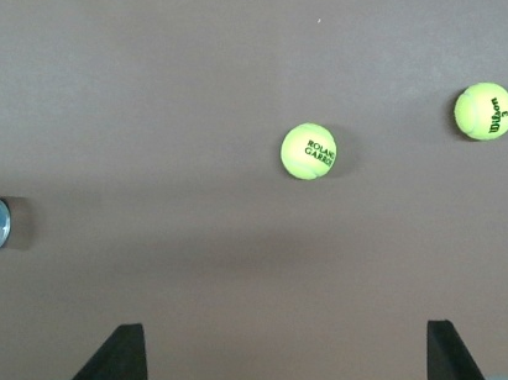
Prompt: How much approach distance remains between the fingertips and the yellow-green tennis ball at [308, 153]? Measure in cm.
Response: 40.3

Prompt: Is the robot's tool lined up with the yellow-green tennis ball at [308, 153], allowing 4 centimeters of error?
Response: Yes

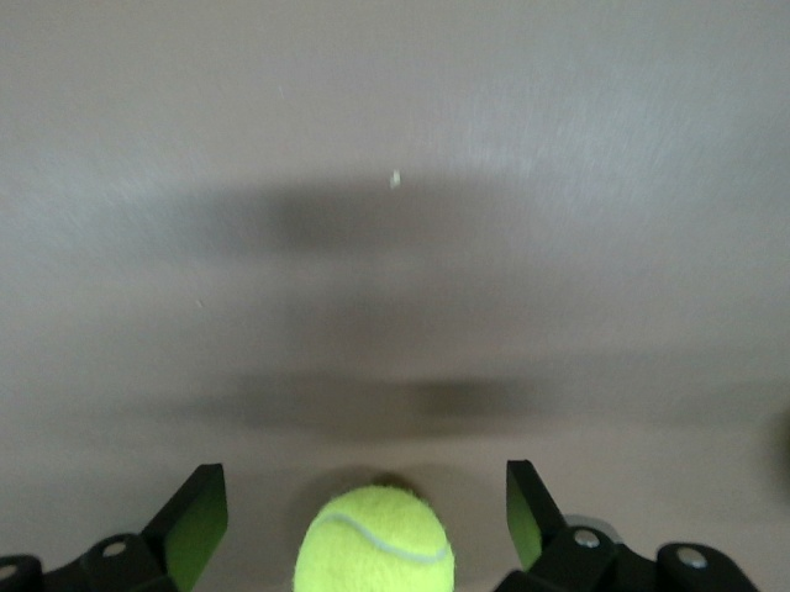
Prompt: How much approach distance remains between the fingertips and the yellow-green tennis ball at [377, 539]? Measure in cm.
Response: 1.7

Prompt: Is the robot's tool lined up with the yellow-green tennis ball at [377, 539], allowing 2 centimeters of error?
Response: No

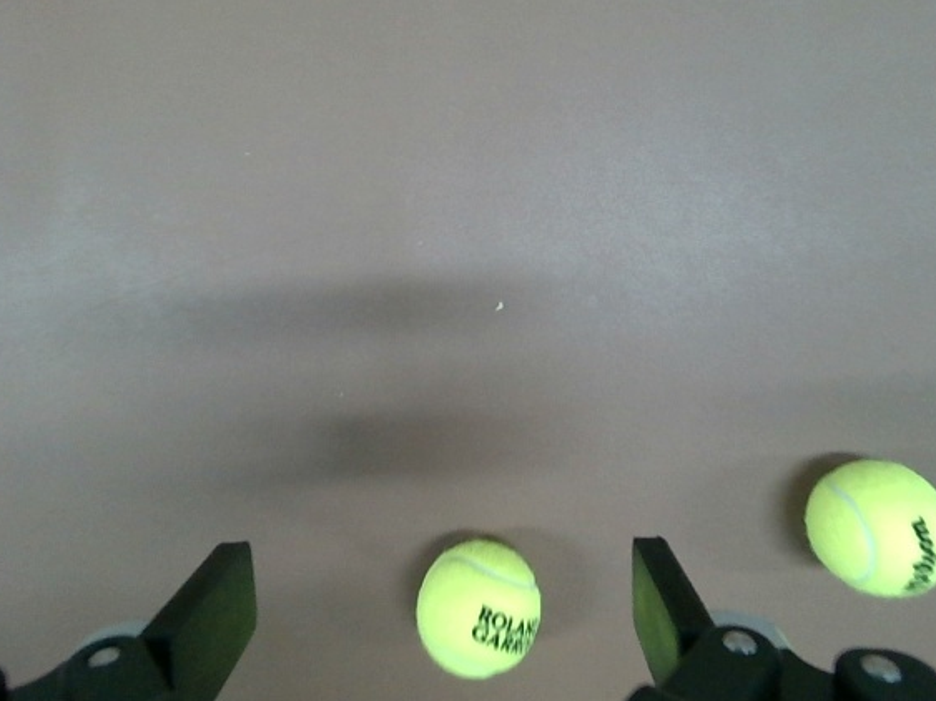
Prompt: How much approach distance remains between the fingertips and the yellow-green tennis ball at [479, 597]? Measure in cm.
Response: 15.2

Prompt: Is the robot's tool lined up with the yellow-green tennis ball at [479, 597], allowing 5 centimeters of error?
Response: No

